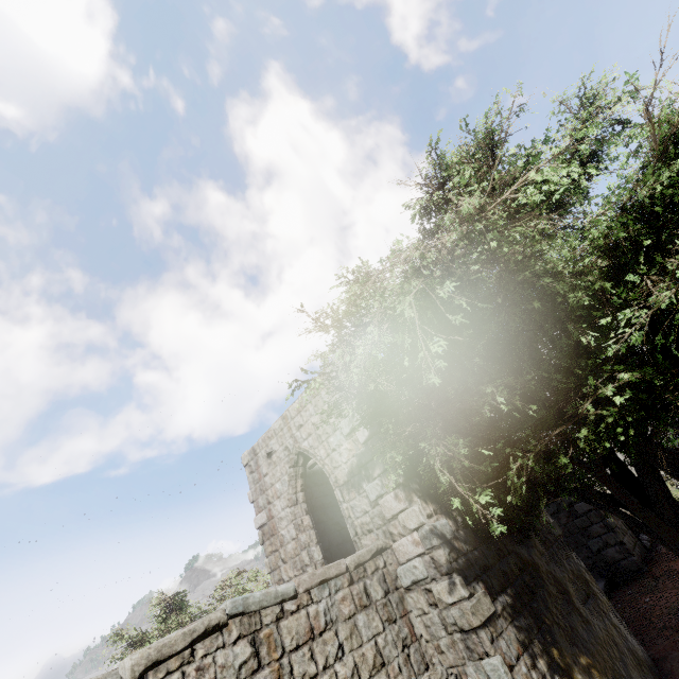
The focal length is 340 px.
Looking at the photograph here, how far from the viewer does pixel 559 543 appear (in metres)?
9.55

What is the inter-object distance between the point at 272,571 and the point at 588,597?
27.6 feet

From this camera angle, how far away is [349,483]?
8430 mm

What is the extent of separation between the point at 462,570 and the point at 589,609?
15.1 ft

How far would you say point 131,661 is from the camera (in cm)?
402

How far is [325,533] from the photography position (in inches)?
460

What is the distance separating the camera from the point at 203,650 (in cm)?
448

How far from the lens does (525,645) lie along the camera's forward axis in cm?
622

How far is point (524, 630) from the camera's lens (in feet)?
21.2

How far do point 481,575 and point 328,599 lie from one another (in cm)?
313

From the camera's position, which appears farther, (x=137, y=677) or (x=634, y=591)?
(x=634, y=591)

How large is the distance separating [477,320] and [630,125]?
313cm

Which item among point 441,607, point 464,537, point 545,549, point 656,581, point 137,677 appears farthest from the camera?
point 656,581

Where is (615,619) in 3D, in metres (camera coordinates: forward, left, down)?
(8.66, -7.05, 7.13)

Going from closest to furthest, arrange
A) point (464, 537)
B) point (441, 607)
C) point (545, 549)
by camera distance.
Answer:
point (441, 607) → point (464, 537) → point (545, 549)

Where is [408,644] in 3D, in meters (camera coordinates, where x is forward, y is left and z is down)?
(6.25, -1.28, 5.62)

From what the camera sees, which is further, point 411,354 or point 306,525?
point 306,525

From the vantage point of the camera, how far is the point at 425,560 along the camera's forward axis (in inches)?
265

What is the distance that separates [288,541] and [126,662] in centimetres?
607

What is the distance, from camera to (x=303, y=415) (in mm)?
10078

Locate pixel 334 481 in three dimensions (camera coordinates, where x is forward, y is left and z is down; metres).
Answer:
(8.68, 0.12, 3.62)

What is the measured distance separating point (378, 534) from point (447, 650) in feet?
7.29

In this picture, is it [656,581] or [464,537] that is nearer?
[464,537]
